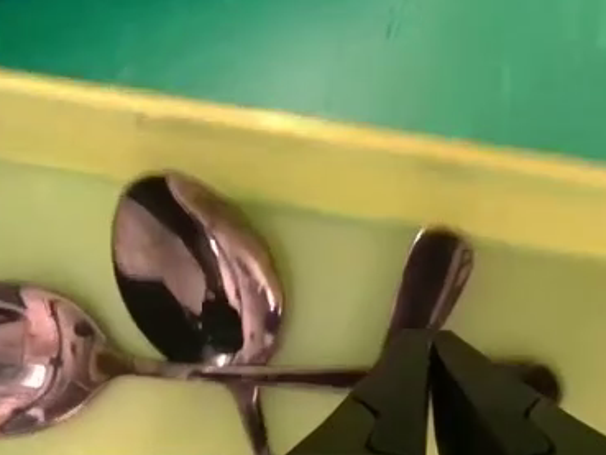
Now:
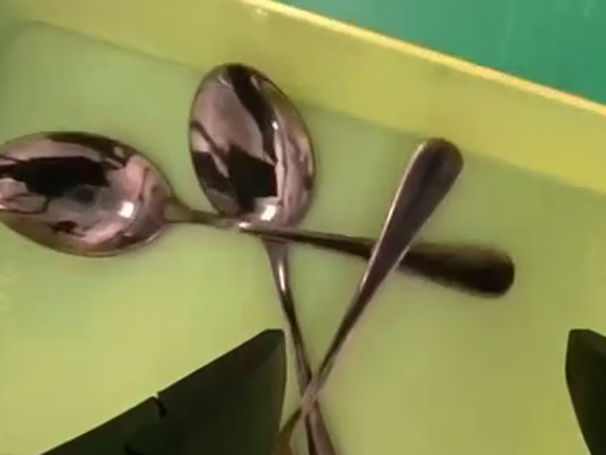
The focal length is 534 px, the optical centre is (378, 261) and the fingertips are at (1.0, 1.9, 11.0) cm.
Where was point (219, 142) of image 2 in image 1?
[148, 276]
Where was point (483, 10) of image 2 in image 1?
[471, 57]
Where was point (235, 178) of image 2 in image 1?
[178, 315]
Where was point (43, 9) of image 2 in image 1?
out of view
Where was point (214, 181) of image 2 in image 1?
[153, 322]
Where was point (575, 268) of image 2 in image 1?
out of view
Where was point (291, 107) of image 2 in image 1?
[237, 217]
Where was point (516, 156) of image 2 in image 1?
[541, 236]
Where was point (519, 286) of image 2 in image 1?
[571, 399]
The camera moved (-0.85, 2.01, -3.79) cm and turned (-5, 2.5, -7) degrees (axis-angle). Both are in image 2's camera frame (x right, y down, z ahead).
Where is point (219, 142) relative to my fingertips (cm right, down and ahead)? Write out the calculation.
Match in image 1: (148, 276)
Lens distortion: small
Without the rotation = (148, 276) rotated by (5, -2.5, 7) degrees = (122, 199)
Disparity in x = 122 - 219 = -97 px
Pixels from centre = 122 - 378 = -256 px
Depth = (focal length × move right - pixels from centre × move ahead) / disparity = (534 × (-0.85) - (-256) × (-3.79)) / (-97) = (-453.9 - 970.24) / (-97) = -1424.14 / (-97) = 14.7 cm
Right of the camera = (x - centre x) × depth / focal length = (219 - 378) × 14.7 / 534 = -4.4 cm
Down from the camera = (y - centre y) × depth / focal length = (142 - 261) × 14.7 / 534 = -3.3 cm
From the fingertips = (right, down, depth) - fingertips = (-4.4, -3.3, 14.7) - (1.0, 1.9, 11.0) = (-5.4, -5.2, 3.7) cm
Is that point where the fingertips would close? no
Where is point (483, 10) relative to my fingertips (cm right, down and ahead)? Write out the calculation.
Match in image 1: (471, 57)
Lens distortion: small
Without the rotation = (471, 57) rotated by (5, -2.5, 7) degrees = (478, 16)
Disparity in y = 16 - 10 = 6 px, too small to triangulate
Depth ≈ 16.9 cm
Right of the camera = (x - centre x) × depth / focal length = (483 - 378) × 16.9 / 534 = 3.3 cm
Down from the camera = (y - centre y) × depth / focal length = (10 - 261) × 16.9 / 534 = -7.9 cm
From the fingertips = (right, down, depth) - fingertips = (3.3, -7.9, 16.9) - (1.0, 1.9, 11.0) = (2.3, -9.8, 5.9) cm
Is that point where the fingertips would close? no
